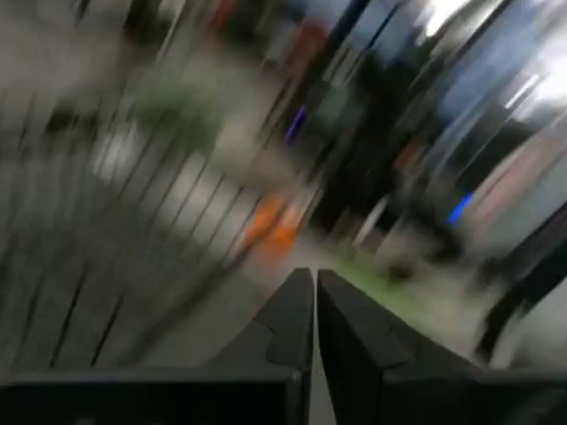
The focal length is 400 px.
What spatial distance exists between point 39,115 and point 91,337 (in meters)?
0.274

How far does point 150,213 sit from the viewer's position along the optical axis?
1.324 ft

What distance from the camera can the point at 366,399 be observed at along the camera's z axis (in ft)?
0.211

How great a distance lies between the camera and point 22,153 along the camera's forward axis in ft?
1.208

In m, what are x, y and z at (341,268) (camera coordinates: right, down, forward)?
(0.074, 0.071, 0.511)

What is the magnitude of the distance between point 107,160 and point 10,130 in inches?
3.57

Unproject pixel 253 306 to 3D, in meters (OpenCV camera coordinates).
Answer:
(-0.028, 0.089, 0.379)

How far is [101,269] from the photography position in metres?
0.318

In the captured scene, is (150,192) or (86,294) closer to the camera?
(86,294)

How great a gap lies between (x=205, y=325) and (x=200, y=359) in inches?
1.30

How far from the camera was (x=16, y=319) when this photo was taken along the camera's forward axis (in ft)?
0.831

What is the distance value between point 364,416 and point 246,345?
0.023 meters

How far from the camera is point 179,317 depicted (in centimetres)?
32.3

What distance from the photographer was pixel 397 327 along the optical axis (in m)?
0.071

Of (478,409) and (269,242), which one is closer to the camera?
(478,409)

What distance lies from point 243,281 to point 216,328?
0.070 m

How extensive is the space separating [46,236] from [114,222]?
2.50 inches

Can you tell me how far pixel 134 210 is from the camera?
393mm

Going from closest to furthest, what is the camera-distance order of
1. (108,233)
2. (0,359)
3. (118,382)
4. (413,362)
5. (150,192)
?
(118,382)
(413,362)
(0,359)
(108,233)
(150,192)

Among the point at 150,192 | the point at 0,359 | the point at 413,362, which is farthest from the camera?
the point at 150,192

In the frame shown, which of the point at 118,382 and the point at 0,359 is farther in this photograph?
the point at 0,359

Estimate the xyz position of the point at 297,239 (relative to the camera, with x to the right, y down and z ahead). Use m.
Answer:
(0.017, 0.034, 0.507)

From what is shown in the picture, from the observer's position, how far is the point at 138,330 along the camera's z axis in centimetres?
29.5
